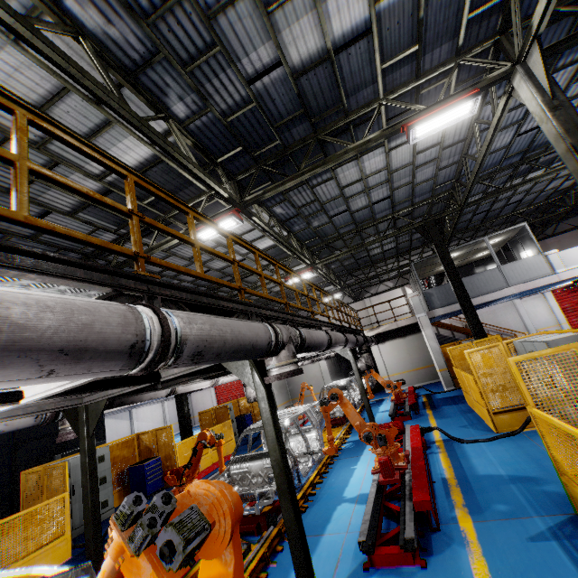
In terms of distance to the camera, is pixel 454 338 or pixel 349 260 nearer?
pixel 349 260

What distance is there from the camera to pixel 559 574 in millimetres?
3326

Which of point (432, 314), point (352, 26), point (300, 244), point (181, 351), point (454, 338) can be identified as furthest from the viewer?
point (454, 338)

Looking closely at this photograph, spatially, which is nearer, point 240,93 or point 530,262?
point 240,93

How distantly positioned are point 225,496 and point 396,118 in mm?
9889

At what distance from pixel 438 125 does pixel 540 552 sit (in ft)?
26.8

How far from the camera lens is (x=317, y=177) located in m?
10.3

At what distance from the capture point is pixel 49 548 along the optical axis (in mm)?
7168

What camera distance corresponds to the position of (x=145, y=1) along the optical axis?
4.72 meters

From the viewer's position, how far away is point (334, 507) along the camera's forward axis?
6.28m

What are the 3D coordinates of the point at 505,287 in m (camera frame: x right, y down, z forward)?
(11.41, -0.07, 15.24)

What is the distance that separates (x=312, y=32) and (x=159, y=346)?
6.85m

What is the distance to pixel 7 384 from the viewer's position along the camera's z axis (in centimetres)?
136

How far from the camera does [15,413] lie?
4.75m

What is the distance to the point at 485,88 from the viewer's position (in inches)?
268

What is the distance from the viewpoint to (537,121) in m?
6.39

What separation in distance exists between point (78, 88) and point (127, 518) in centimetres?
732

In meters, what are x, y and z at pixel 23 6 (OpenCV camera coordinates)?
(-4.05, -4.31, 4.42)

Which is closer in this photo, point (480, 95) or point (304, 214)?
point (480, 95)

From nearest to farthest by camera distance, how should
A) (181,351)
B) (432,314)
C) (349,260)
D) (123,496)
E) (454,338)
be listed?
(181,351), (123,496), (432,314), (349,260), (454,338)

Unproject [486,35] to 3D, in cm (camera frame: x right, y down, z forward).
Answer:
(468, -601, 686)

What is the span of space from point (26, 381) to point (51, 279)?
91 centimetres

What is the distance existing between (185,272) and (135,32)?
4.76 meters
